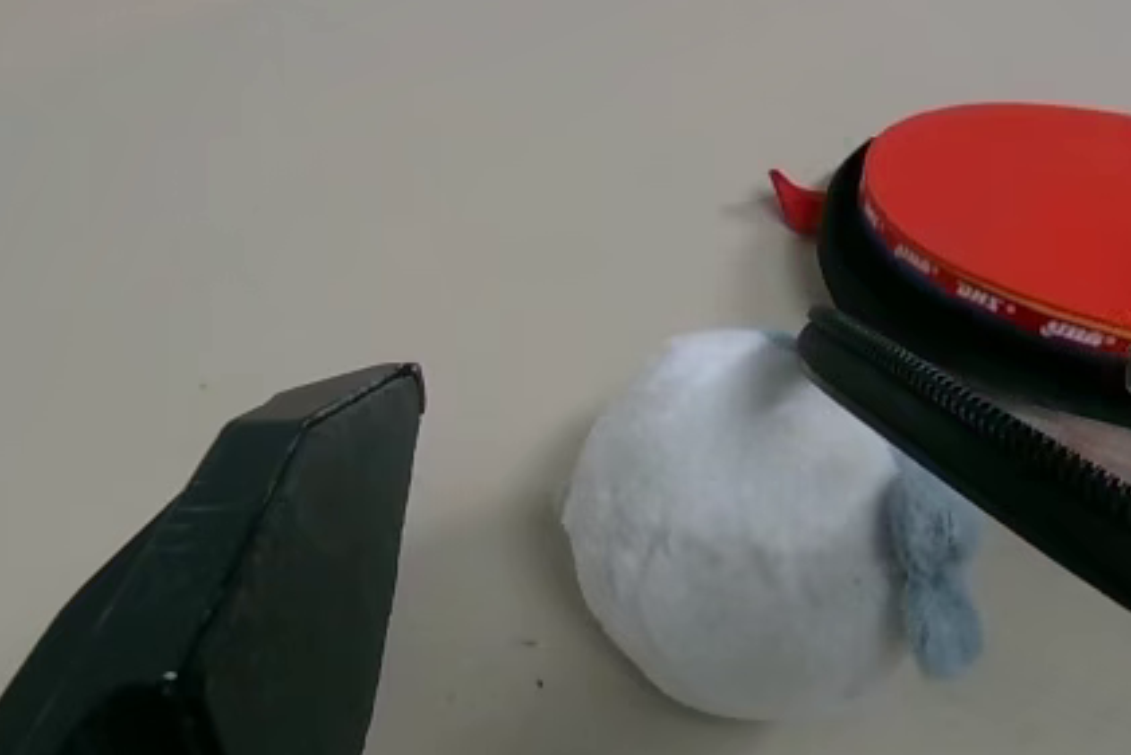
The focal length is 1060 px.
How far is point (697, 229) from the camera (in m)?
0.323
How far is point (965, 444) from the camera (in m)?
0.119
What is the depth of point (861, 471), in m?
0.163
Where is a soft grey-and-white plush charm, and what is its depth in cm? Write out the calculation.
Pixel: (769, 554)
Edge pixels: (606, 408), (893, 667)
Size in the image = √((893 − 606)² + (667 − 408)²) = 387 px
Actual size ≈ 6.4 cm
Distance from the camera = focal length × actual size ÷ size in the image = 1060 × 6.4 ÷ 387 = 17.5 cm
